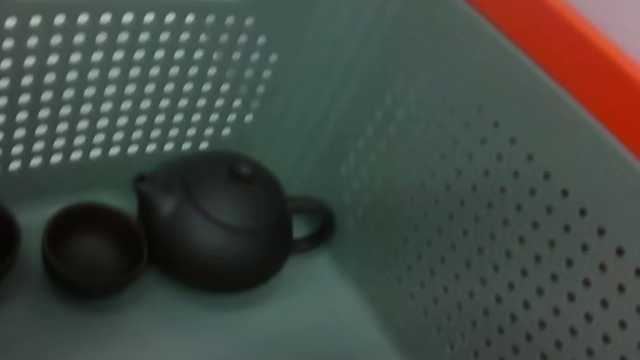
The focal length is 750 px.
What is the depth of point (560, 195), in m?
0.30
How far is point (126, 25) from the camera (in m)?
0.33
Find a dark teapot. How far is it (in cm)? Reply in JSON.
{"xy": [216, 213], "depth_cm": 36.1}
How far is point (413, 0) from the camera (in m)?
0.34
